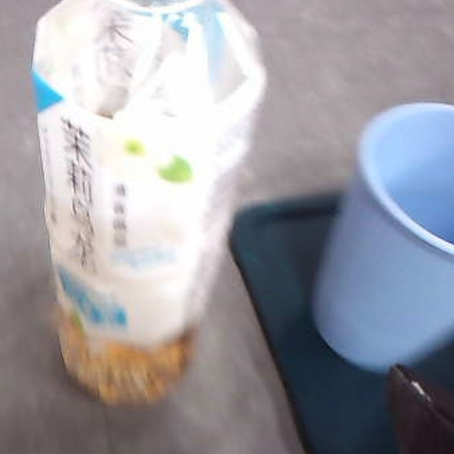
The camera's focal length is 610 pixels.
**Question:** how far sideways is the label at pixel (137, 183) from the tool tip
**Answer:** 1.1 centimetres left.

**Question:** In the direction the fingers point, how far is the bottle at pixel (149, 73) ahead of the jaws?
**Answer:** 4.7 centimetres.

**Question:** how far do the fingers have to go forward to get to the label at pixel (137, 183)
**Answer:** 4.9 centimetres.

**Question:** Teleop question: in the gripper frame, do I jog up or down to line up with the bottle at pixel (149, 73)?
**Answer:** Up.

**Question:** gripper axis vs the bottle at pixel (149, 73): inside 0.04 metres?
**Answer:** No.

